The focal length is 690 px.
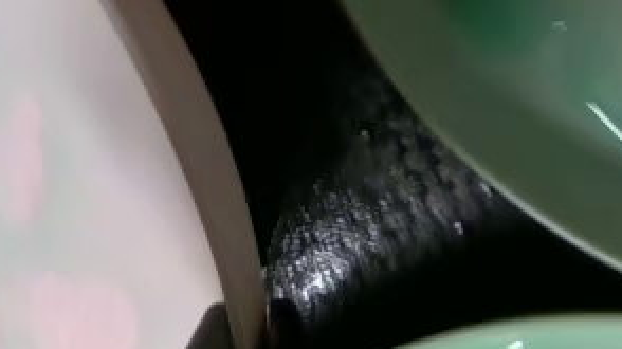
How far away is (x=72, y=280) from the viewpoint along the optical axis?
134mm

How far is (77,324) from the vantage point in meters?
0.14

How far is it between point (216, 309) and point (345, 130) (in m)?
0.05

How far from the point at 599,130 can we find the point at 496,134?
1.8 cm

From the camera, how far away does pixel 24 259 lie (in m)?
0.14

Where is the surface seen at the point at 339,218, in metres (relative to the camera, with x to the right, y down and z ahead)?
(0.005, 0.008, 0.136)

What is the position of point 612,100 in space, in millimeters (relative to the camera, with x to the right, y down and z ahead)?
(48, -12, 115)

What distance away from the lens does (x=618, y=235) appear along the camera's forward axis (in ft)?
0.37

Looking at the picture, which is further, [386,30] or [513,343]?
[513,343]

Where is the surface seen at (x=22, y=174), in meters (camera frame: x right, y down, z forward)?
(-0.057, 0.000, 0.130)

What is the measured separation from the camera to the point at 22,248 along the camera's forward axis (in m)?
0.14

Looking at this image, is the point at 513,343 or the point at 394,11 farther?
the point at 513,343

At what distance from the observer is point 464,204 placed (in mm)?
131

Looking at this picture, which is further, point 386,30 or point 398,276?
point 398,276

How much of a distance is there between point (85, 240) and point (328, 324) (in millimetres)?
52

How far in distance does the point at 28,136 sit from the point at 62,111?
0.034 feet

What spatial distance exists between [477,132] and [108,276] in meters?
0.07

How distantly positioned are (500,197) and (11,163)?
0.09m

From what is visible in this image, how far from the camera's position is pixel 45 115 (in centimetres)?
12.3

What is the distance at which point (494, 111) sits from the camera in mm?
113

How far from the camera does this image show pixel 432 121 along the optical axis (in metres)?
0.11
